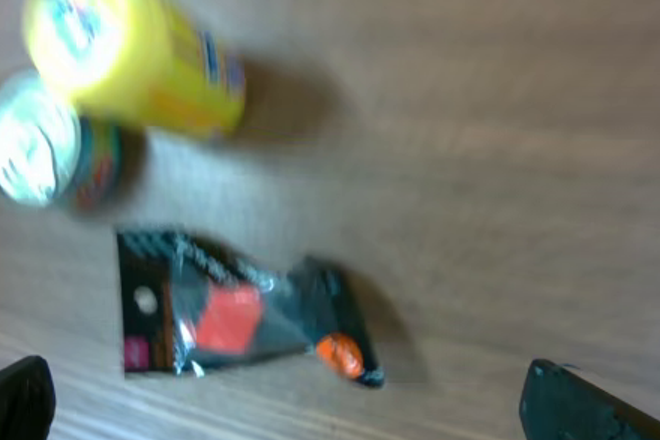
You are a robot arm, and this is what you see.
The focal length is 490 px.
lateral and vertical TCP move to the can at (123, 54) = 5.9 cm to the left and 4.7 cm up.
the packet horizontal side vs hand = Left.
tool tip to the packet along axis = 10.8 cm.
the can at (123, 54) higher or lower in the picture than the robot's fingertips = Higher.
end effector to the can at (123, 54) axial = 10.6 cm.
